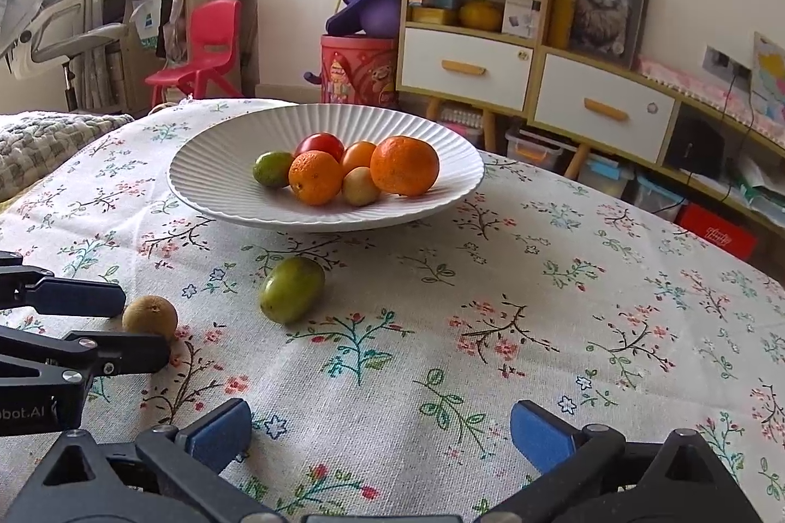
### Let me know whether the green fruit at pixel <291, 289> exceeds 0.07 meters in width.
no

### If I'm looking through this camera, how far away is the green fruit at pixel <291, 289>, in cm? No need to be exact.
Depth: 18 centimeters.

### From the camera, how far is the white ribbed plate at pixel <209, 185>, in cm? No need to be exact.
23 centimeters.

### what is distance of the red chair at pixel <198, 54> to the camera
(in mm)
It's about 1187 millimeters away.

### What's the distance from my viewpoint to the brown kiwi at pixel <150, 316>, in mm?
162 millimeters or so.

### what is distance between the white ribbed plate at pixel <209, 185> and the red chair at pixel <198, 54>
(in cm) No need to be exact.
Approximately 142 centimeters.

